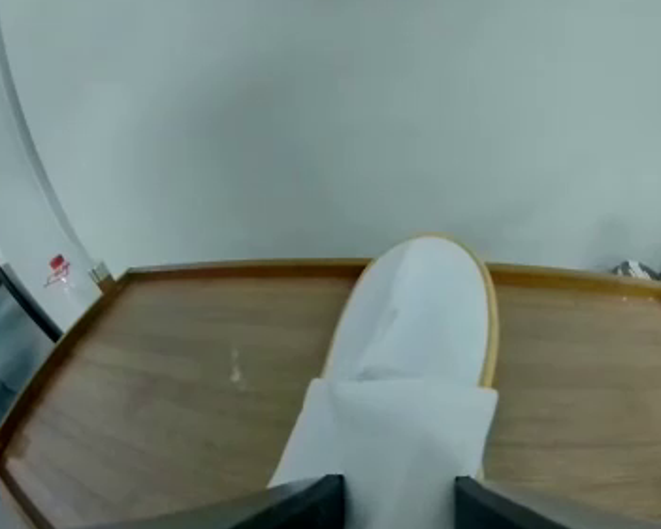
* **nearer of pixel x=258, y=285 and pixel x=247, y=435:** pixel x=247, y=435
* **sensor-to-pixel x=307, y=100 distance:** 38 centimeters
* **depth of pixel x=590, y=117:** 27 centimeters
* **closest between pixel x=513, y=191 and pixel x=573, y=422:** pixel x=573, y=422
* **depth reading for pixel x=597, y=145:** 28 centimeters
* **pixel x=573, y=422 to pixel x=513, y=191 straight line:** 34 centimeters
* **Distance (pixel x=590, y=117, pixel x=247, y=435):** 50 centimeters
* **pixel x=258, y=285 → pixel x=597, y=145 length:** 46 centimeters
